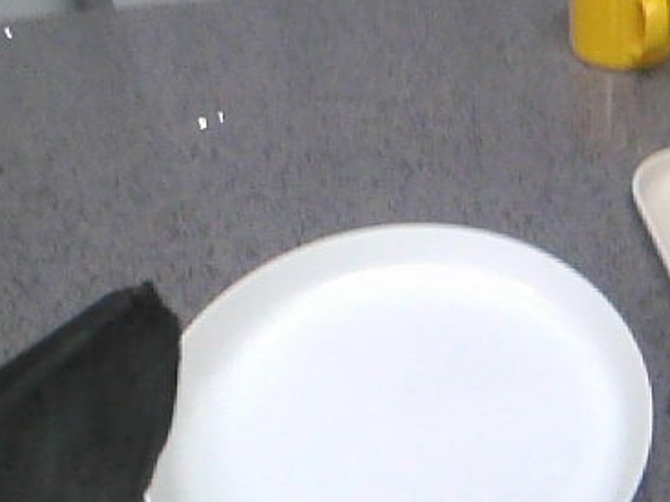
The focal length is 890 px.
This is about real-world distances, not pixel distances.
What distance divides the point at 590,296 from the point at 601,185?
102 mm

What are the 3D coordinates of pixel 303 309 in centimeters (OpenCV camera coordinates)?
(-1.4, 2.6, 41.1)

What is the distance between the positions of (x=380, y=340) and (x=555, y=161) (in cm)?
15.0

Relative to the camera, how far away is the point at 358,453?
0.353 meters

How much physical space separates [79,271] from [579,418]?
0.254 m

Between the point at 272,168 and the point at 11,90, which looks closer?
the point at 272,168

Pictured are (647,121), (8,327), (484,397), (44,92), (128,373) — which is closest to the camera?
(128,373)

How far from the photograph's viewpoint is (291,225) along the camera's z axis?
46.5cm

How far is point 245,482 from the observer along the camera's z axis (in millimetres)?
353

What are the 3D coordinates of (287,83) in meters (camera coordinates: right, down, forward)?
(-0.031, -0.108, 0.576)

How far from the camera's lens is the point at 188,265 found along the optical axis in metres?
0.454

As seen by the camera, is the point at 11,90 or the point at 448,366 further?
the point at 11,90

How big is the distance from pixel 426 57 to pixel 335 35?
0.257 ft

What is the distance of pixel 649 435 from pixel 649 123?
0.747 feet

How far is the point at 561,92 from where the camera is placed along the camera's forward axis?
0.522m

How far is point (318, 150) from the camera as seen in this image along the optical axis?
511 mm

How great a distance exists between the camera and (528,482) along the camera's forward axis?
32.9 centimetres

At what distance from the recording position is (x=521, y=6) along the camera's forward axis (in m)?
0.618

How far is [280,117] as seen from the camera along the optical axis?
21.42 inches

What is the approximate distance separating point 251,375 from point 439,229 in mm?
106

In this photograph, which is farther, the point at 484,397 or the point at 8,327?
the point at 8,327

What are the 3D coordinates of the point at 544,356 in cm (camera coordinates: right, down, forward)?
(8.7, 4.4, 37.1)

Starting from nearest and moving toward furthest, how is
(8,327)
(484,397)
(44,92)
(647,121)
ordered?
(484,397) → (8,327) → (647,121) → (44,92)
